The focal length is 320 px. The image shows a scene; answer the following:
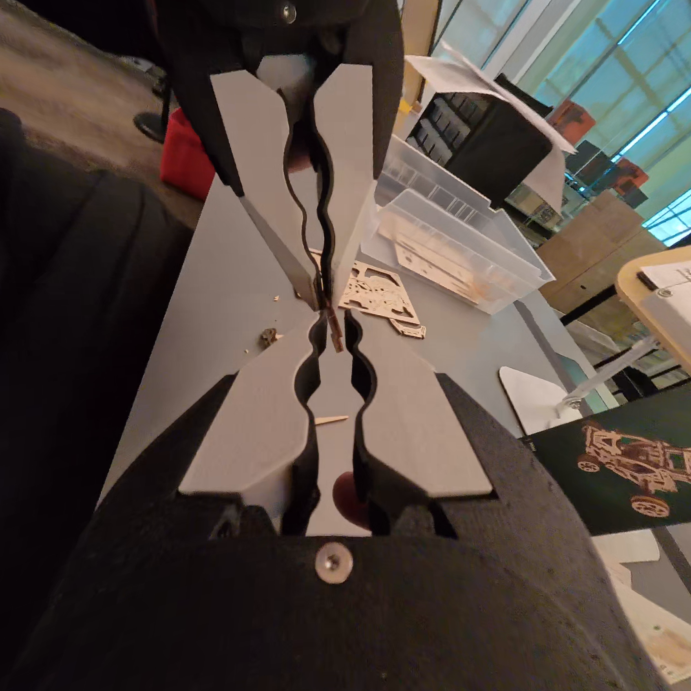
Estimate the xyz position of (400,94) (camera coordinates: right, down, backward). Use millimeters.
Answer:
(22, -104, -130)

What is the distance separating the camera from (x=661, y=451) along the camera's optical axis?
262 millimetres

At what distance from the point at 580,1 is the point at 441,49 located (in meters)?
1.496

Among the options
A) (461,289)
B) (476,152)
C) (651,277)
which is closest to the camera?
(651,277)

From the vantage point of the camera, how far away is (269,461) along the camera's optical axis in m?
0.069

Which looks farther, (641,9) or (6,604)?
(641,9)

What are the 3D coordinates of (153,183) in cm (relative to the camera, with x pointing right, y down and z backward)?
(-80.0, -67.2, -128.9)

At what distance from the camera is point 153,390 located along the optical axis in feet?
0.621

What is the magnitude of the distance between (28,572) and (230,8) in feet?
0.744

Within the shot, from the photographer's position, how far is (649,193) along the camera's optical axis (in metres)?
5.020

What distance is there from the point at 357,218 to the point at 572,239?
3.728 meters

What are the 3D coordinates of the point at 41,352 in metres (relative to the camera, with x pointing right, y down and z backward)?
(-0.169, 0.004, -0.170)

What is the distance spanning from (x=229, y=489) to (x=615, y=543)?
1.465ft

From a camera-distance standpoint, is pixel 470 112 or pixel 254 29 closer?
pixel 254 29

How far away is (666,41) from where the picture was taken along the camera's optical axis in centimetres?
391.7

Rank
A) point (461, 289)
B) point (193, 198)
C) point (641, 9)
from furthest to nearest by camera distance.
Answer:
point (641, 9) → point (193, 198) → point (461, 289)

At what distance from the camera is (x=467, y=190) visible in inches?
22.38

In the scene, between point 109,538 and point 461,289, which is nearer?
point 109,538

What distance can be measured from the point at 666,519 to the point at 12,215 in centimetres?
51.4

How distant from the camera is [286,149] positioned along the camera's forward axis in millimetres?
126

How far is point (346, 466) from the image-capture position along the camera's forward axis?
0.752 feet

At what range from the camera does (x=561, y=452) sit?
308mm

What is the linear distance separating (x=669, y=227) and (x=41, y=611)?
279.07 inches
